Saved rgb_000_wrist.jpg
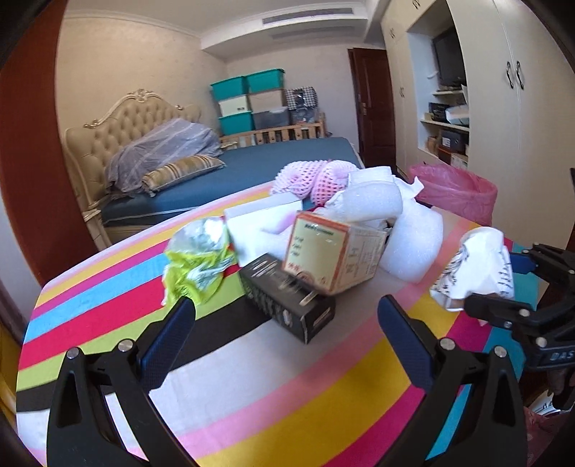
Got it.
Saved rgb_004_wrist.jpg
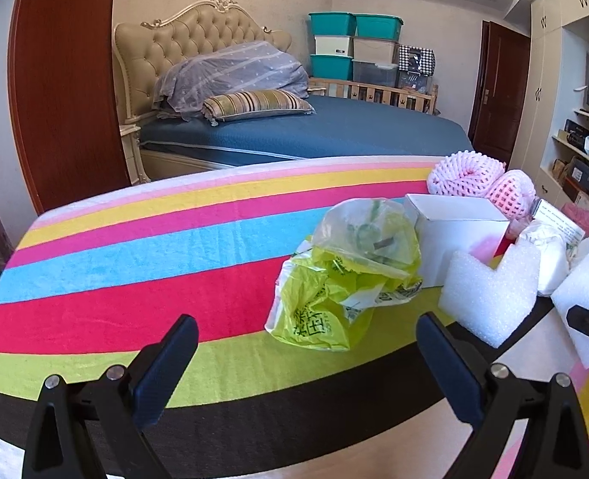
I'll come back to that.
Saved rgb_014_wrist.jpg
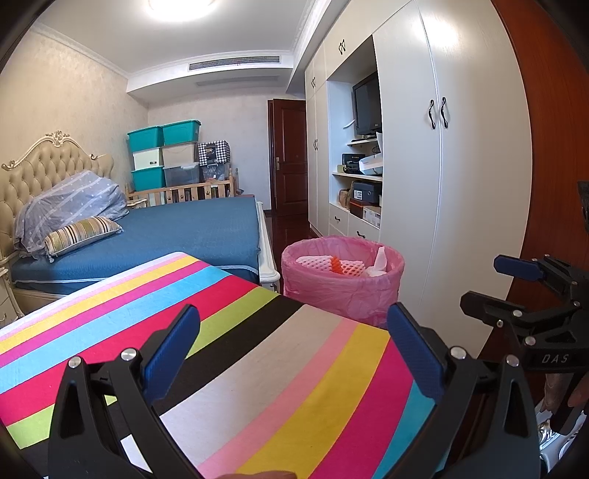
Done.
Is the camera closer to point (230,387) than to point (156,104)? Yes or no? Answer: yes
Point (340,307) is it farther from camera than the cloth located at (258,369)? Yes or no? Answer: yes
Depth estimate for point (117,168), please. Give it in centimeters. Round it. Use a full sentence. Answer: The distance from the camera to point (117,168) is 242cm.
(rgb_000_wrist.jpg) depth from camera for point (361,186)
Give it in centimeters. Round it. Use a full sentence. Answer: Along the camera's viewing axis, point (361,186) is 19cm out.
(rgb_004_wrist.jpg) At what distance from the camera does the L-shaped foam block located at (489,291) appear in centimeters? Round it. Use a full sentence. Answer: Measured from the camera, the L-shaped foam block located at (489,291) is 14cm away.
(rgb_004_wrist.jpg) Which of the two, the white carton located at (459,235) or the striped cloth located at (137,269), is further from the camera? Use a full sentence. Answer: Of the white carton located at (459,235) and the striped cloth located at (137,269), the one sitting further away is the striped cloth.
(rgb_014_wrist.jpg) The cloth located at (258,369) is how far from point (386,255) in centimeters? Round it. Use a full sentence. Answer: Measured point to point, point (386,255) and the cloth located at (258,369) are 35cm apart.
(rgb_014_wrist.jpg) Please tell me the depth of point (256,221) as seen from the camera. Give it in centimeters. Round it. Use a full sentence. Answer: In camera coordinates, point (256,221) has a depth of 140cm.
